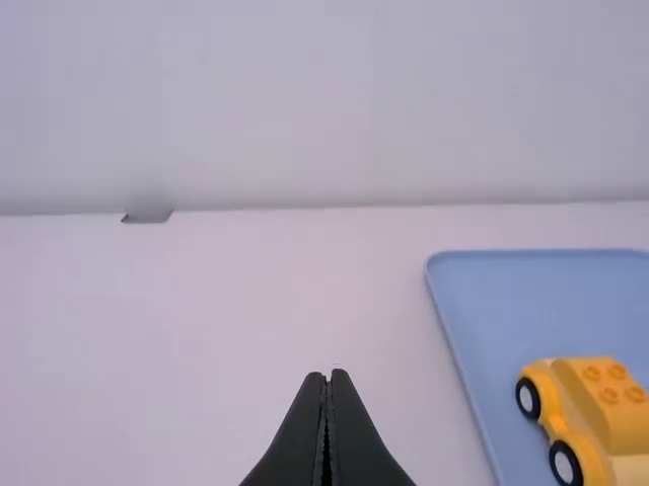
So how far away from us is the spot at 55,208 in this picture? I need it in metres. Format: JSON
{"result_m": 0.593}

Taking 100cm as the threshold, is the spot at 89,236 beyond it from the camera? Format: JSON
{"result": false}

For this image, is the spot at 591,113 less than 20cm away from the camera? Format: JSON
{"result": false}

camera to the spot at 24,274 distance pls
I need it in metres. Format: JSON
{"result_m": 0.445}

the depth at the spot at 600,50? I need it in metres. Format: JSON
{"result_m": 0.488}

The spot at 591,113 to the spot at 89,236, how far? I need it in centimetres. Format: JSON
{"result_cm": 68.8}

